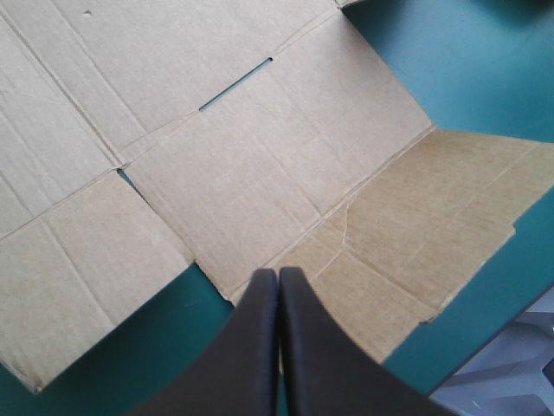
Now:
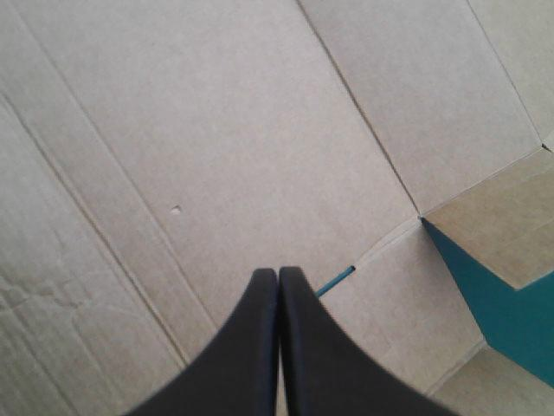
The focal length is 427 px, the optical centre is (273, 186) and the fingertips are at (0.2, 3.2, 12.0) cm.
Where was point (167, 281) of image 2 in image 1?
[84, 76]
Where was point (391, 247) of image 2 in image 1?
[310, 37]
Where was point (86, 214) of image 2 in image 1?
[8, 21]
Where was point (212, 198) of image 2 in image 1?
[119, 1]
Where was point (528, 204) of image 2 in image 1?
out of view
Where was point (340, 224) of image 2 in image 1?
[252, 18]
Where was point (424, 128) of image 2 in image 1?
out of view
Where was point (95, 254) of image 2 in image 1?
[18, 53]
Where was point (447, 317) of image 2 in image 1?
[383, 102]
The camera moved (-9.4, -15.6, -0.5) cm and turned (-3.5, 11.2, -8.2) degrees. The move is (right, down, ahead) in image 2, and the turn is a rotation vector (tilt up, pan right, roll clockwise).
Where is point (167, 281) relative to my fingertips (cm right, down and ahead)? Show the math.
In image 1: (84, 76)
Lens distortion: small
With the camera's turn undone = (84, 76) rotated by (3.5, -11.2, 8.2) degrees = (-9, -3)
Shift in y = -3 - 281 = -284 px
Pixels from centre = -3 - 186 = -189 px
Depth = (focal length × move down - pixels from centre × move ahead) / shift = (427 × (-15.6) - (-189) × (-0.5)) / (-284) = (-6661.2 - 94.5) / (-284) = -6755.7 / (-284) = 23.8 cm
Right of the camera = (x - centre x) × depth / focal length = (167 - 273) × 23.8 / 427 = -5.9 cm
Down from the camera = (y - centre y) × depth / focal length = (281 - 186) × 23.8 / 427 = 5.3 cm
Offset = (right, down, depth) - fingertips = (-5.9, 5.3, 23.8) - (0.2, 3.2, 12.0) = (-6.1, 2.1, 11.8) cm
Between the fingers? no
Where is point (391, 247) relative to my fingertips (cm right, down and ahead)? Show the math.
In image 1: (310, 37)
Lens distortion: small
With the camera's turn undone = (310, 37) rotated by (3.5, -11.2, 8.2) degrees = (250, 9)
Shift in y = 9 - 247 = -238 px
Pixels from centre = 9 - 186 = -177 px
Depth = (focal length × move down - pixels from centre × move ahead) / shift = (427 × (-15.6) - (-177) × (-0.5)) / (-238) = (-6661.2 - 88.5) / (-238) = -6749.7 / (-238) = 28.4 cm
Right of the camera = (x - centre x) × depth / focal length = (391 - 273) × 28.4 / 427 = 7.8 cm
Down from the camera = (y - centre y) × depth / focal length = (247 - 186) × 28.4 / 427 = 4.1 cm
Offset = (right, down, depth) - fingertips = (7.8, 4.1, 28.4) - (0.2, 3.2, 12.0) = (7.6, 0.9, 16.4) cm
Between the fingers? no
